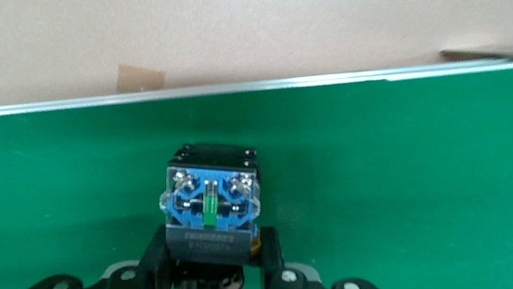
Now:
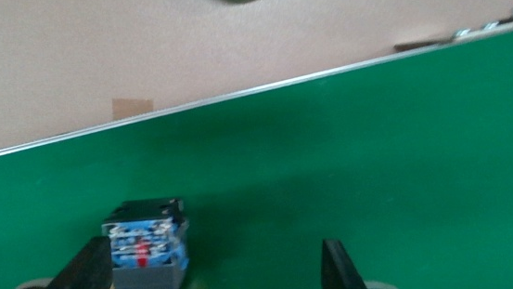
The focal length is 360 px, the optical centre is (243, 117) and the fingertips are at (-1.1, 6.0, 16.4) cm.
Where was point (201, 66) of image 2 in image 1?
[226, 42]
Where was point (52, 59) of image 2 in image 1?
[54, 8]
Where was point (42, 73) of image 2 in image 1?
[40, 23]
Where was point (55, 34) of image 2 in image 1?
out of view
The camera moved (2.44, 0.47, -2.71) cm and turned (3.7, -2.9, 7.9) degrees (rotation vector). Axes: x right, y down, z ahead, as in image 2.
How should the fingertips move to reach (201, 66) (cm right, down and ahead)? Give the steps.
In image 1: (226, 42)
Lens distortion: small
With the camera's turn undone = (226, 42) rotated by (-3.7, 2.9, -7.9) degrees = (236, 68)
Parallax in x = 236 - 201 = 35 px
Pixels from centre = 236 - 243 = -7 px
Depth = (focal length * move right - pixels from centre * move ahead) / parallax = (360 * 2.44 - (-7) * (-2.71)) / 35 = (878.4 - 18.97) / 35 = 859.43 / 35 = 24.6 cm
Right of the camera = (x - centre x) * depth / focal length = (201 - 243) * 24.6 / 360 = -2.9 cm
Down from the camera = (y - centre y) * depth / focal length = (66 - 117) * 24.6 / 360 = -3.5 cm
From the fingertips = (right, down, depth) - fingertips = (-2.9, -3.5, 24.6) - (-1.1, 6.0, 16.4) = (-1.8, -9.5, 8.2) cm
Between the fingers? no
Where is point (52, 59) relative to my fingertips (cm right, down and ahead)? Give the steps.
In image 1: (54, 8)
Lens distortion: small
With the camera's turn undone = (54, 8) rotated by (-3.7, 2.9, -7.9) degrees = (68, 60)
Parallax in x = 68 - 52 = 16 px
Pixels from centre = 68 - 243 = -175 px
Depth = (focal length * move right - pixels from centre * move ahead) / parallax = (360 * 2.44 - (-175) * (-2.71)) / 16 = (878.4 - 474.25) / 16 = 404.15 / 16 = 25.3 cm
Right of the camera = (x - centre x) * depth / focal length = (52 - 243) * 25.3 / 360 = -13.4 cm
Down from the camera = (y - centre y) * depth / focal length = (59 - 117) * 25.3 / 360 = -4.1 cm
From the fingertips = (right, down, depth) - fingertips = (-13.4, -4.1, 25.3) - (-1.1, 6.0, 16.4) = (-12.3, -10.1, 8.9) cm
Between the fingers? no
